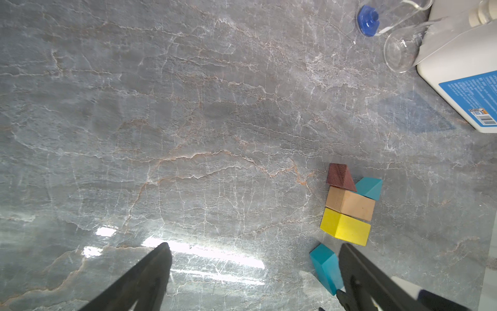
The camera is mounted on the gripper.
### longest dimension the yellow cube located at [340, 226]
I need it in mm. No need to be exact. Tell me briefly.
The object referred to as the yellow cube located at [340, 226] is roughly 65mm long.

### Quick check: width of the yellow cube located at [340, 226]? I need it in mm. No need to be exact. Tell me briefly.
A grasp on the yellow cube located at [340, 226] requires a jaw opening of about 29mm.

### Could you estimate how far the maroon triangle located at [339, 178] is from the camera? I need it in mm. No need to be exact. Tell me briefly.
From where the picture was taken, the maroon triangle located at [339, 178] is about 231mm away.

